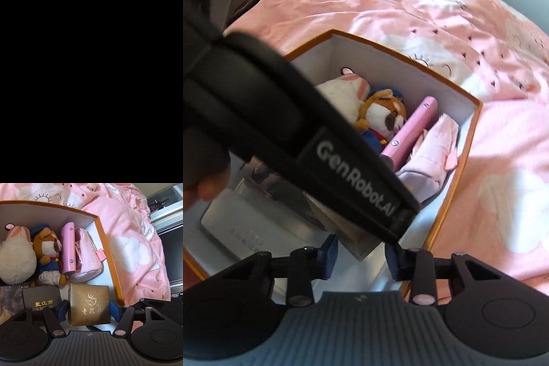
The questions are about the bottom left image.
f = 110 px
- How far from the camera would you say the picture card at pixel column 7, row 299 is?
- Maybe 13.6 centimeters.
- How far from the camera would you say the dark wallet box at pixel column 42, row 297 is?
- Maybe 17.2 centimeters.
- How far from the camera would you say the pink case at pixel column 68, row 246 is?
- Maybe 18.7 centimeters.
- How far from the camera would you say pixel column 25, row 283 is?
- Maybe 17.1 centimeters.
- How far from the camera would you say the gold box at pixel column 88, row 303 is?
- Maybe 13.6 centimeters.
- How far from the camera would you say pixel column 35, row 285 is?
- Maybe 18.7 centimeters.
